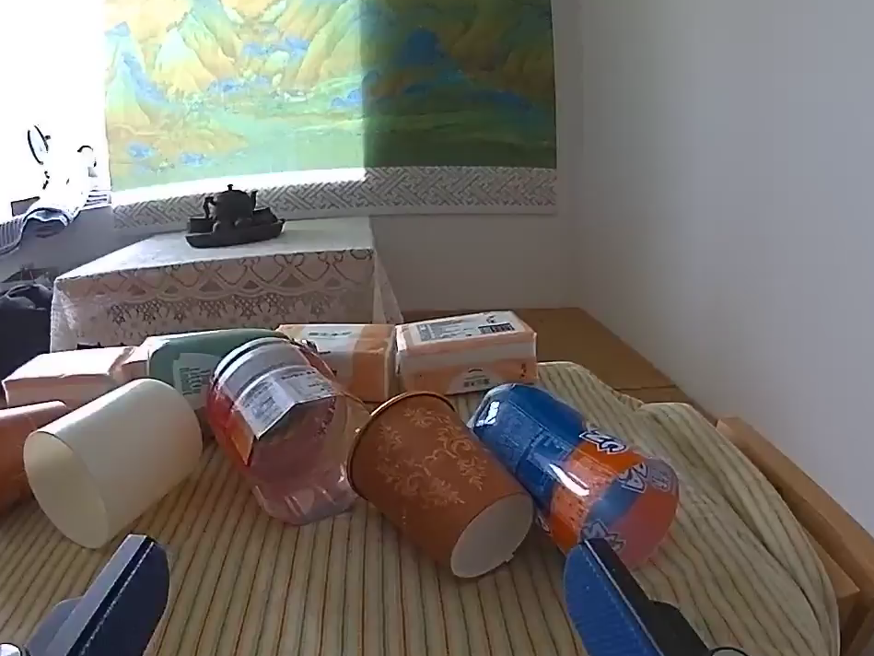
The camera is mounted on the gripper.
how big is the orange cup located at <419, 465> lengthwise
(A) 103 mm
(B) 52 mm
(A) 103 mm
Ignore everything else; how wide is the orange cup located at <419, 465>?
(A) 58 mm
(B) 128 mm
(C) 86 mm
(A) 58 mm
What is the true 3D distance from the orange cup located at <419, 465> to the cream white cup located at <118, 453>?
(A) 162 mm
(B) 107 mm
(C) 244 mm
(A) 162 mm
